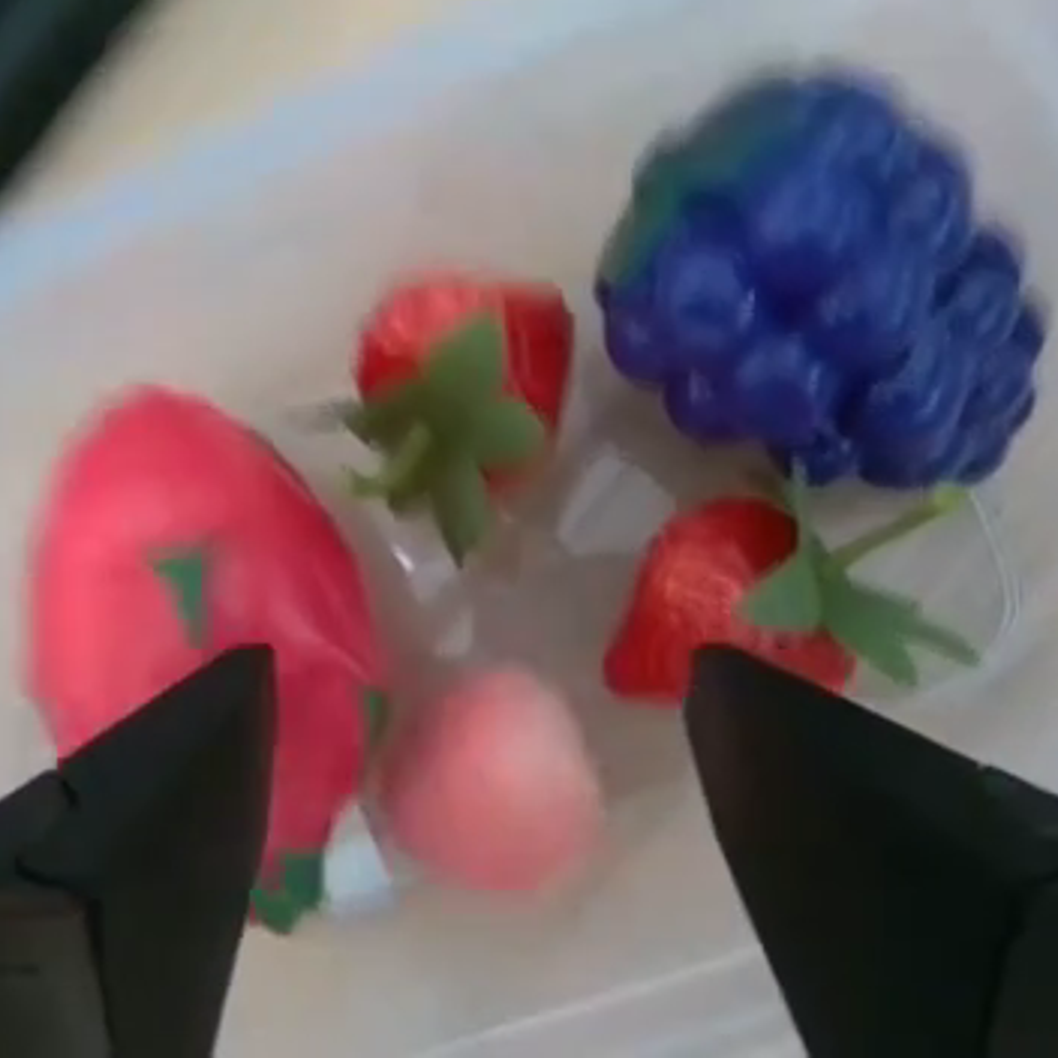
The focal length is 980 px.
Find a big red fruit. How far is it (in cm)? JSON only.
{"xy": [169, 590], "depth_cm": 11.8}
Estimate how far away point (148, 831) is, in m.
0.07
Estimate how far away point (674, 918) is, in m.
0.15
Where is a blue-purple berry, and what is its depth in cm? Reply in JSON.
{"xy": [822, 272], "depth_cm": 11.2}
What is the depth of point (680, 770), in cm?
15.1
